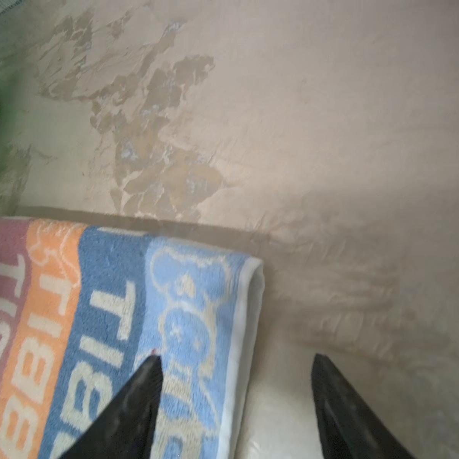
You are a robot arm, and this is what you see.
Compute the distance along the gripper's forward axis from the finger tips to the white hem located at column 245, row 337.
About 2.6 cm.
